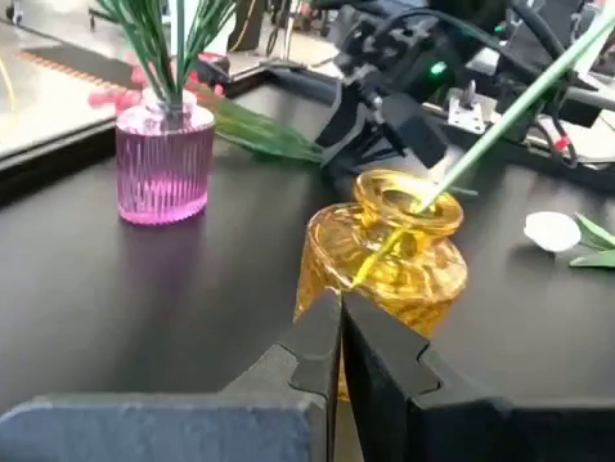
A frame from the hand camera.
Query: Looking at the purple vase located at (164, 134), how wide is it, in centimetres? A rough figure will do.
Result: Around 6 centimetres.
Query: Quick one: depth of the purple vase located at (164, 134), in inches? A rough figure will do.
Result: Around 10 inches.
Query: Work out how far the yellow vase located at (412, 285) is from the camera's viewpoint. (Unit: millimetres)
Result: Around 163 millimetres.
